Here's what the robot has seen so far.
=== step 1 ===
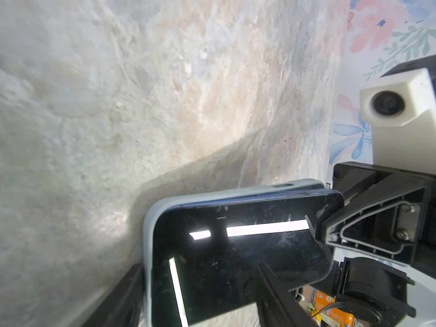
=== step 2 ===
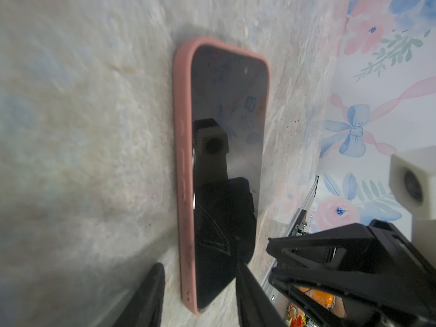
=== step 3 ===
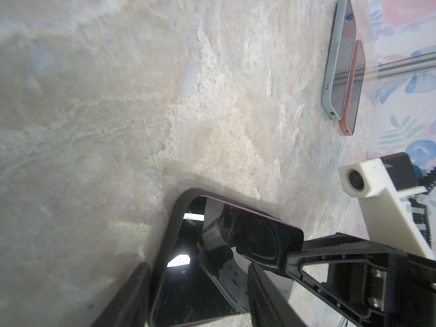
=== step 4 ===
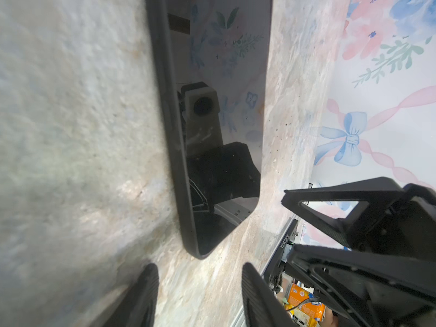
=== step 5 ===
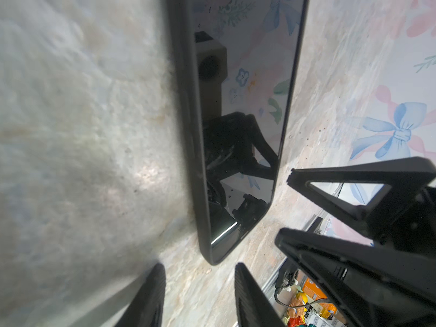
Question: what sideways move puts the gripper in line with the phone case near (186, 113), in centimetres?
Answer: Left by 0.4 cm

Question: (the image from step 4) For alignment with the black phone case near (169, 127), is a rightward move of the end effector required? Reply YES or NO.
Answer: NO

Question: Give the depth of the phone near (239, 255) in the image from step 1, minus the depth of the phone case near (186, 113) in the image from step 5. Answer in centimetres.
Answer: 3.8 cm

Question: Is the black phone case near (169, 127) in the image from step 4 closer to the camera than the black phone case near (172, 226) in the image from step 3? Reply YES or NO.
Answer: YES

